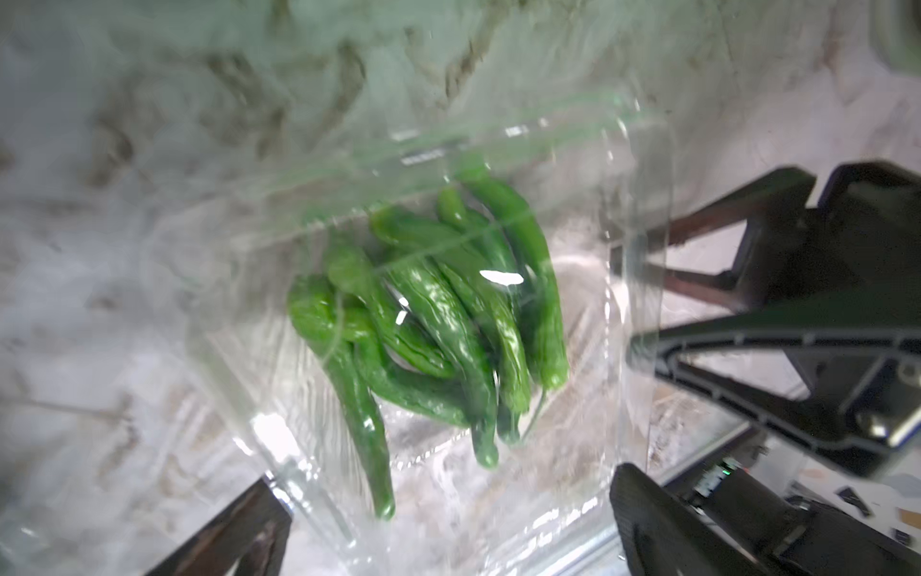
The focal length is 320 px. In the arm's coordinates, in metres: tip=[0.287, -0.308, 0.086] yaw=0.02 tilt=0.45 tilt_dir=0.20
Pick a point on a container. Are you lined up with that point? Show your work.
Container: at (583, 198)
Where the gripper would land: (416, 401)
Error right in the image ~ 0.104 m
Error up in the image ~ 0.063 m
Image right, in the arm's axes = (cos(yaw), sin(yaw)) = (cos(0.02), sin(0.02)) = (1.000, 0.020)
Image up, in the arm's axes = (-sin(yaw), cos(yaw)) = (-0.020, 1.000)
Move = error right * image right + error up * image up = 0.104 * (1.000, 0.020) + 0.063 * (-0.020, 1.000) = (0.103, 0.065) m
Target = tip + move = (0.287, -0.308) + (0.103, 0.065) = (0.390, -0.243) m
Distance to move = sqrt(0.103**2 + 0.065**2) = 0.122 m
Lined up (within 0.02 m)? 0.122 >= 0.02, so no
